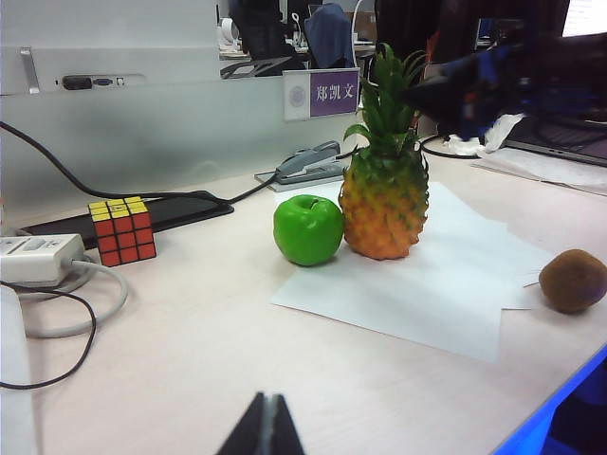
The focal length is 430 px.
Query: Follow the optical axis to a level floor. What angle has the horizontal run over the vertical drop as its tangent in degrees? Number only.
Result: 64
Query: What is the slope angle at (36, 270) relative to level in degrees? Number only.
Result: 84
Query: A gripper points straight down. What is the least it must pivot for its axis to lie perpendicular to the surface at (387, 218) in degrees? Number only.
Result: 90
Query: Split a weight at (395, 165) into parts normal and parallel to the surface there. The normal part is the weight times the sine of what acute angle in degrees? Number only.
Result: 38
